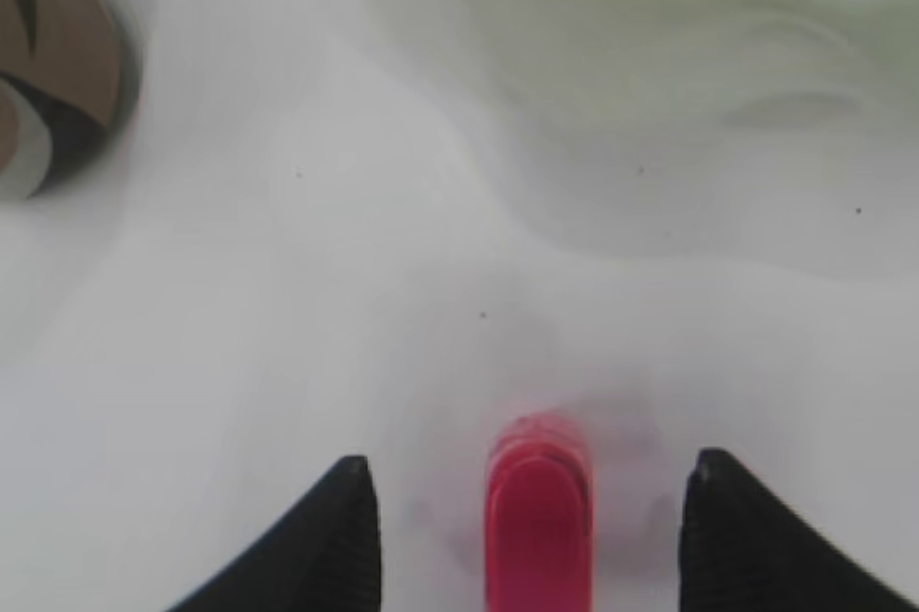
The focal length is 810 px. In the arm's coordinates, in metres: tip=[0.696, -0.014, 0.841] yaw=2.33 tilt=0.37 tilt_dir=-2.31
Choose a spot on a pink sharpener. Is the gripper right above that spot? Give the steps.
Pink sharpener: at (540, 543)
Where the gripper would land: (526, 445)
Gap right in the picture: about 0.002 m
Gap up in the picture: about -0.017 m
Picture right, in the arm's axes = (cos(yaw), sin(yaw)) = (cos(2.33), sin(2.33)) = (-0.688, 0.725)
Picture up, in the arm's axes = (-sin(yaw), cos(yaw)) = (-0.725, -0.688)
Move = gap right * picture right + gap up * picture up = 0.002 * (-0.688, 0.725) + (-0.017) * (-0.725, -0.688) = (0.011, 0.013) m
New position = tip + move = (0.696, -0.014) + (0.011, 0.013) = (0.707, -0.001) m
Length of the move = sqrt(0.011^2 + 0.013^2) = 0.017 m
Lined up (within 0.02 m)? 0.017 < 0.02, so yes
